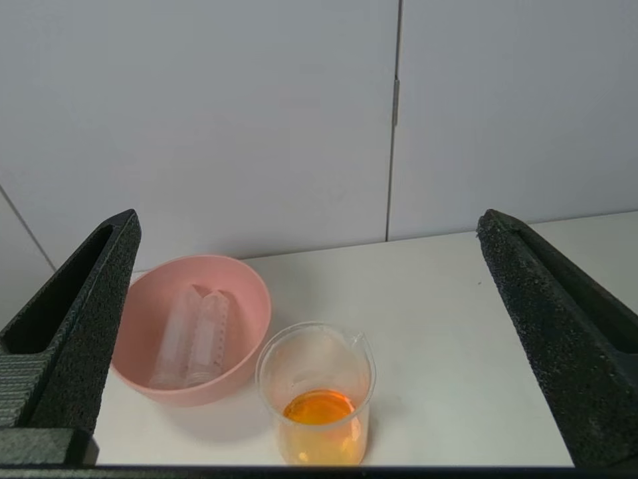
Q1. What is the direct line distance between the point at (609, 68) and the pink bowl seen at (248, 303)?
a: 0.74m
b: 1.35m
c: 2.48m
d: 0.40m
A1. d

Q2. Based on this photo, what's the distance between the point at (408, 162) and the point at (361, 254)?
a: 0.24m
b: 0.12m
A2. b

Q3. The point at (329, 28) or the point at (609, 68): which one is farther away from the camera?
a: the point at (329, 28)
b: the point at (609, 68)
A3. b

